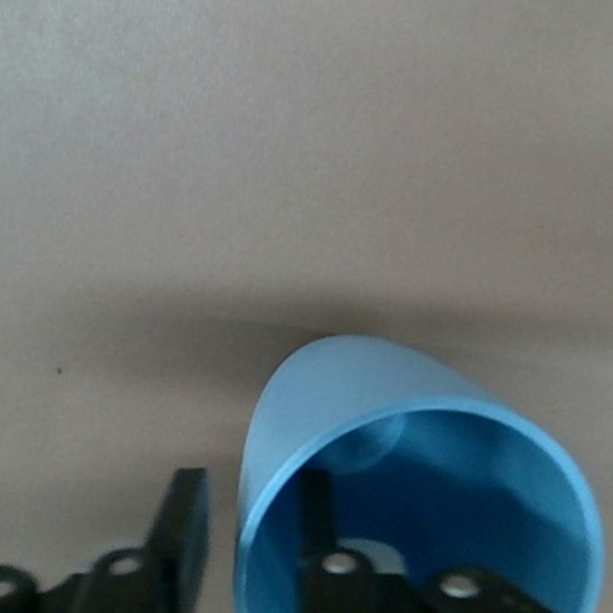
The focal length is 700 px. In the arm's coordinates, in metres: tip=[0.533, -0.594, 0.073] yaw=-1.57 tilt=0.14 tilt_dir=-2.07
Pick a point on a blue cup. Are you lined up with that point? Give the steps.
Blue cup: pixel (416, 519)
Spot straight below the gripper: (250, 511)
Gap right in the picture ≈ 0.049 m
Gap up in the picture ≈ -0.024 m
Picture right, in the arm's axes = (cos(yaw), sin(yaw)) = (cos(-1.57), sin(-1.57)) = (0.001, -1.000)
Picture up, in the arm's axes = (-sin(yaw), cos(yaw)) = (1.000, 0.001)
Move = gap right × picture right + gap up × picture up = 0.049 × (0.001, -1.000) + (-0.024) × (1.000, 0.001) = (-0.024, -0.049) m
Target = tip + move = (0.533, -0.594) + (-0.024, -0.049) = (0.509, -0.643) m
Length of the move = √((-0.024)² + (-0.049)²) = 0.055 m
Lined up (within 0.02 m)? 0.055 ≥ 0.02, so no
